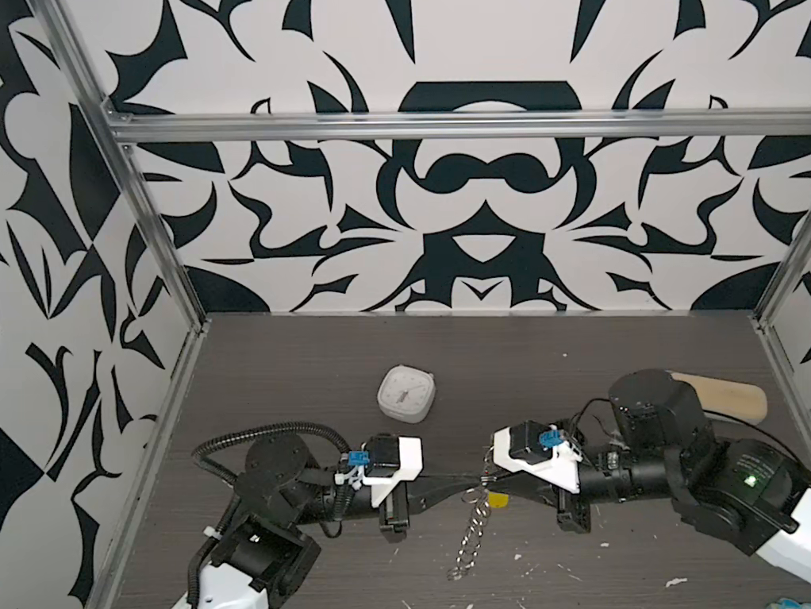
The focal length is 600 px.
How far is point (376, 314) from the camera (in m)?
1.265
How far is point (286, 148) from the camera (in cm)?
99.1
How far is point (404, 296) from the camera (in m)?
1.249
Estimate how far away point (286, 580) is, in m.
0.561
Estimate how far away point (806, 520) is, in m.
0.459
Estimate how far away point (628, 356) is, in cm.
119.9
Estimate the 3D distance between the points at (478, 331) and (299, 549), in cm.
72.9
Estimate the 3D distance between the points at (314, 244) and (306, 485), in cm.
69.7
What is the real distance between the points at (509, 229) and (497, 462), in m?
0.688
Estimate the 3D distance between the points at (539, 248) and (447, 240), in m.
0.178
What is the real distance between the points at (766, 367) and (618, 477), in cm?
79.3
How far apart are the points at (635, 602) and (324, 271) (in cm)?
81.1
